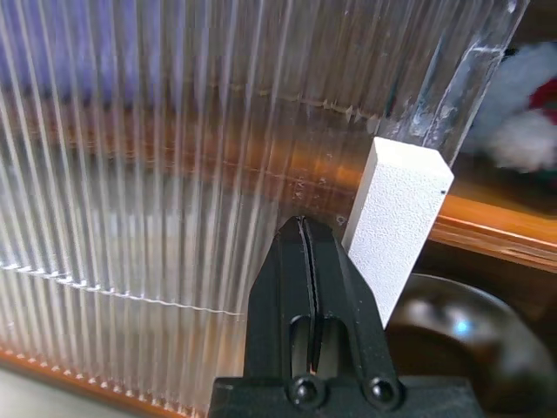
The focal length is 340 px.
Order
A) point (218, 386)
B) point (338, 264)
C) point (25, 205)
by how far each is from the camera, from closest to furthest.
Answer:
1. point (218, 386)
2. point (338, 264)
3. point (25, 205)

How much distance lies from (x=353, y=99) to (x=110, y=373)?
19.2cm

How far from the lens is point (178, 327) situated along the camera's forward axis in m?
0.153

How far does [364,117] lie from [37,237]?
13.8cm

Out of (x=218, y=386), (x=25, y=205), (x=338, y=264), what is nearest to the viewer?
(x=218, y=386)

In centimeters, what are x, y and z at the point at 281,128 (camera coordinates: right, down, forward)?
(0.2, -2.3, 9.9)

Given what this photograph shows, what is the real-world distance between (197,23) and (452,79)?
6.7 centimetres

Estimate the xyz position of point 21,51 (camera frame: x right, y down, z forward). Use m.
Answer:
(-0.077, -0.048, 0.103)

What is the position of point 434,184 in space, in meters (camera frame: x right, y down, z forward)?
(0.038, -0.006, 0.081)

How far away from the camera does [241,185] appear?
0.364ft

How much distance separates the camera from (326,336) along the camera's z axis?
7.0 cm

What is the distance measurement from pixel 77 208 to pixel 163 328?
0.214 feet

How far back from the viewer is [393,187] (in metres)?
0.084

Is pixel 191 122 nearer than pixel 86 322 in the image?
Yes

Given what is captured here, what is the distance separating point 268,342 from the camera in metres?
0.065

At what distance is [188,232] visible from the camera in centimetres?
12.5

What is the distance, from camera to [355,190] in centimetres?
10.1

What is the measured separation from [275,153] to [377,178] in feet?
0.108

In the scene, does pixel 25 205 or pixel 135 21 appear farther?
pixel 25 205

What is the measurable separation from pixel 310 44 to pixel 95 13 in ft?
0.204

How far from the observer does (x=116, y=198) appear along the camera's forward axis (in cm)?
12.4

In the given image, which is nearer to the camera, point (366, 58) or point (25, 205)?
point (366, 58)

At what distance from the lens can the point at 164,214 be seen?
0.123 m
